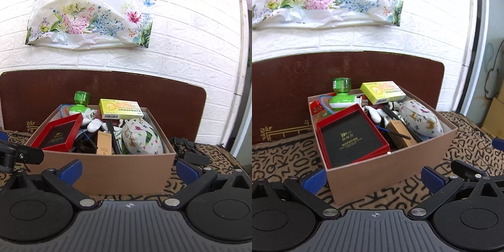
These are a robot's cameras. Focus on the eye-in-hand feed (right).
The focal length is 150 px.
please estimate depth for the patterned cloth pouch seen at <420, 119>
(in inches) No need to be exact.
12 in, roughly.
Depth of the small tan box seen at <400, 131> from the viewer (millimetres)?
Approximately 297 mm.
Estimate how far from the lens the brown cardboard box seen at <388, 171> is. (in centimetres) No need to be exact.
Its depth is about 27 cm.
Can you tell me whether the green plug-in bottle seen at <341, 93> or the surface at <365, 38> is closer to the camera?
It's the green plug-in bottle seen at <341, 93>.
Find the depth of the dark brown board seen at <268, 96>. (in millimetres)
About 342 mm from the camera.
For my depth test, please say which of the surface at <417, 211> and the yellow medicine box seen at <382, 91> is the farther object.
The yellow medicine box seen at <382, 91> lies farther out.
